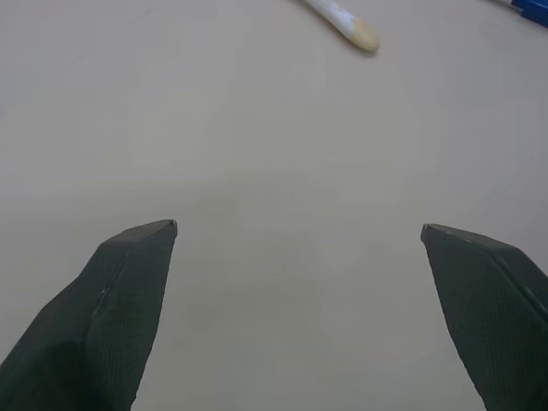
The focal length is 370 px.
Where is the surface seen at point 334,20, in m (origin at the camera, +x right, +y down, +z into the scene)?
(0.043, -0.132, 0.263)

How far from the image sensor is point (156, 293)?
0.084 meters

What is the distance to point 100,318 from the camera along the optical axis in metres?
0.058

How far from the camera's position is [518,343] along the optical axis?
64 mm

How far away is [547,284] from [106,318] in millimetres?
76

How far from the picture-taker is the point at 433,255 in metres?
0.098

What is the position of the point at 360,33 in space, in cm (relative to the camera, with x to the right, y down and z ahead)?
(5.9, -11.8, 25.1)

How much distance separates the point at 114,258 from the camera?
0.069 meters

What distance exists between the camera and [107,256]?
69mm

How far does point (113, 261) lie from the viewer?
0.222 ft

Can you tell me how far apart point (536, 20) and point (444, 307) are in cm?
27.5

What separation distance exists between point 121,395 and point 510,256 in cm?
7.7

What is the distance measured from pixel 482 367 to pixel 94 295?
0.249 ft

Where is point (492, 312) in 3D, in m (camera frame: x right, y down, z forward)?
(0.043, 0.021, 0.071)

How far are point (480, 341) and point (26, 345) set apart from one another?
0.083m

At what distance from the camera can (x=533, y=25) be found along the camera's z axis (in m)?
0.263

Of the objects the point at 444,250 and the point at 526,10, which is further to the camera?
the point at 526,10

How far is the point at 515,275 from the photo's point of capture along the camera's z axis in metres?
0.066

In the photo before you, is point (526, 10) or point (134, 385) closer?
point (134, 385)
